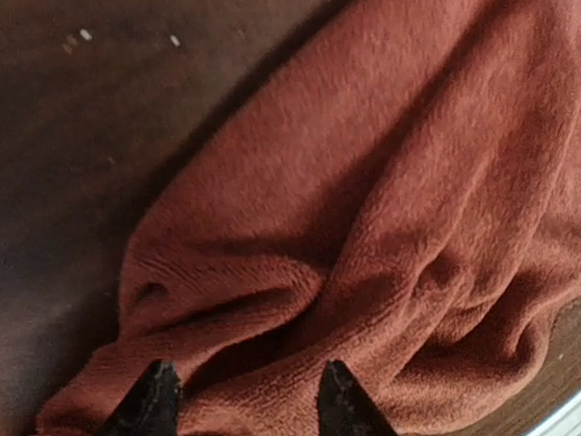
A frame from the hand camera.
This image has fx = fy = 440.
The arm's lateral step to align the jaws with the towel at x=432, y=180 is 6 centimetres to the right.
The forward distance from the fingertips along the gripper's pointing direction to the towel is 5 centimetres.
